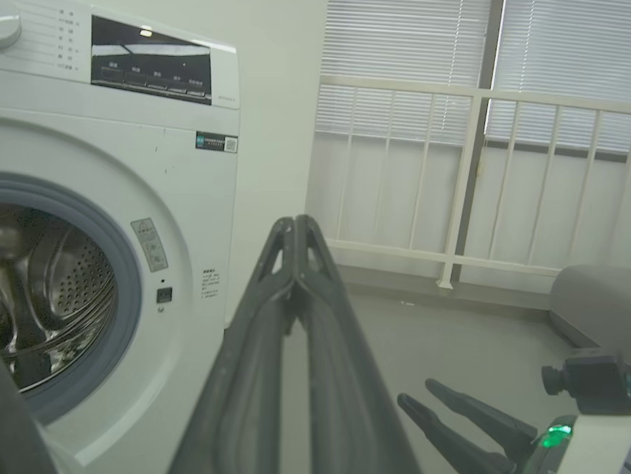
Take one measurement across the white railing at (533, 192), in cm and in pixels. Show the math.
Physical size: about 82.6 cm
Edge pixels: (526, 273), (543, 93)
Size in the image = sqrt((543 - 526)^2 + (273 - 93)^2) = 181 px
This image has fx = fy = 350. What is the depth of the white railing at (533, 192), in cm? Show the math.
Distance from the camera = focal length * physical size / size in the image = 350 * 82.6 / 181 = 159.7 cm
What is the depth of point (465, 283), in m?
1.76
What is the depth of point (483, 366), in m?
1.22
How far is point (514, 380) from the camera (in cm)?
113.6
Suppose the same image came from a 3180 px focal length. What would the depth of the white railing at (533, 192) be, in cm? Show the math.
Distance from the camera = focal length * physical size / size in the image = 3180 * 82.6 / 181 = 1451.2 cm
